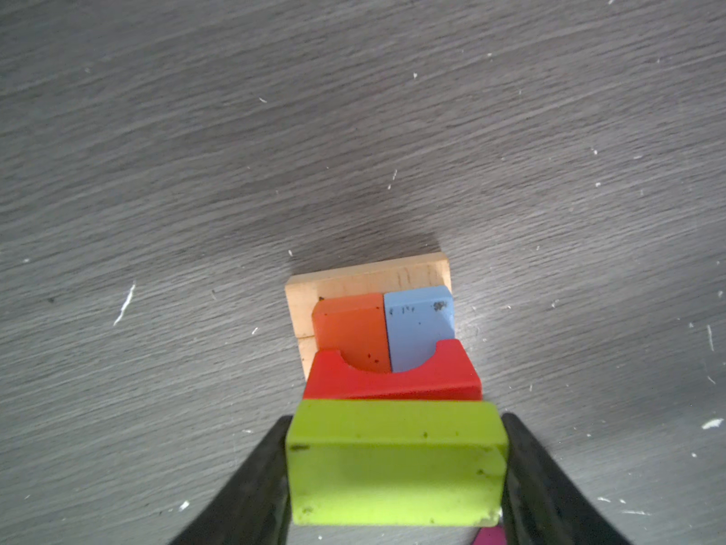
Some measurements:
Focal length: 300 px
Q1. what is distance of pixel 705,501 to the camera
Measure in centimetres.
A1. Somewhere near 18.5 cm.

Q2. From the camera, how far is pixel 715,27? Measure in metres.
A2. Estimated at 0.118 m.

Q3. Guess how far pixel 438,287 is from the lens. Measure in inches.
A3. 5.3 in or so.

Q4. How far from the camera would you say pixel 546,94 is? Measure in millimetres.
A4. Roughly 128 mm.

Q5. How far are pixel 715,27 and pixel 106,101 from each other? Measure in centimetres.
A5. Around 26.9 cm, point to point.

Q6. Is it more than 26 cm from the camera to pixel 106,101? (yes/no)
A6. No

